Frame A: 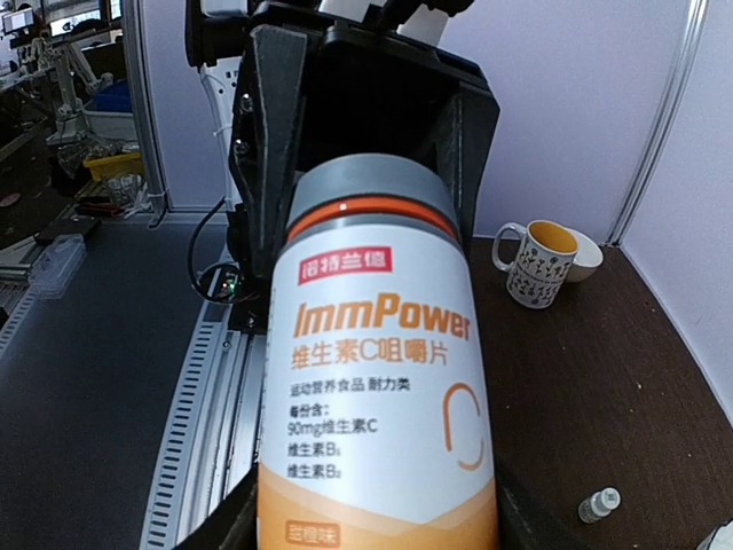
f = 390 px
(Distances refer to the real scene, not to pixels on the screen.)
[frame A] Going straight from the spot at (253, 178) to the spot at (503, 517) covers 5.1 inches.
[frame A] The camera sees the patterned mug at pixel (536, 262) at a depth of 21.2 inches.
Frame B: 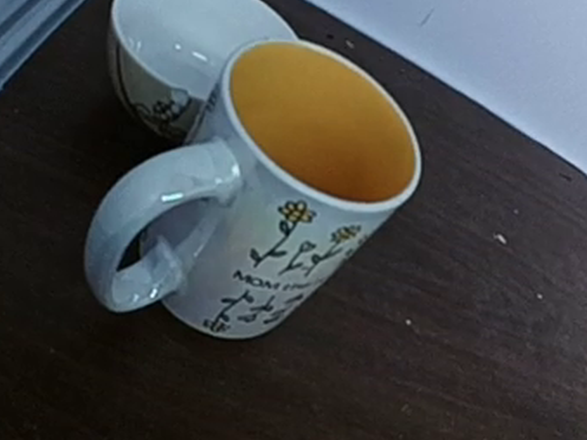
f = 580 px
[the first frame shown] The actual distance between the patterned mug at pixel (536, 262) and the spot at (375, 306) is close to 20.8 inches.
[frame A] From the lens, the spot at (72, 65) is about 32.8 inches away.
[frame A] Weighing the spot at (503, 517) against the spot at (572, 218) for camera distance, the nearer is the spot at (503, 517).
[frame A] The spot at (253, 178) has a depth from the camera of 5.3 inches.
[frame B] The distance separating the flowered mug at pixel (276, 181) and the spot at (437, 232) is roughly 9.5 inches.
